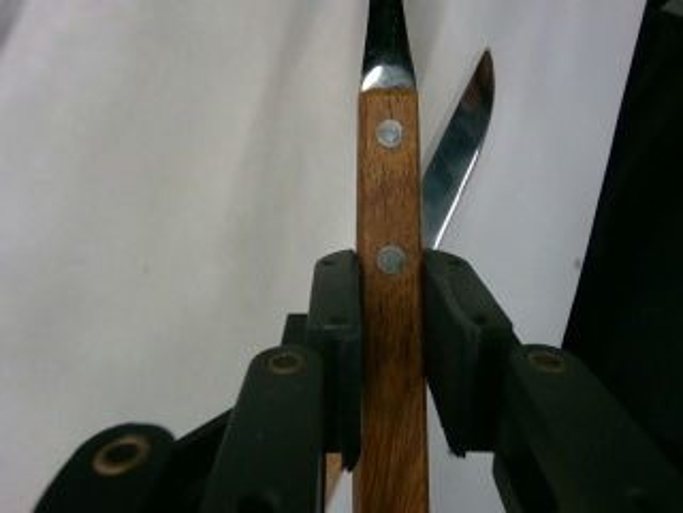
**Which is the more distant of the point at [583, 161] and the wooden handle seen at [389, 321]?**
The point at [583, 161]

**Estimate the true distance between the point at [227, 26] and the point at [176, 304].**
~4.0 inches

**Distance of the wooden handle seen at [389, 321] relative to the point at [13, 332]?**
~5.2 inches

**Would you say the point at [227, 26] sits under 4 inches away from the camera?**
No

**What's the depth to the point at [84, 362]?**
~5.9 inches

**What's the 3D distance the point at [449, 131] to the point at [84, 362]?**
~5.7 inches

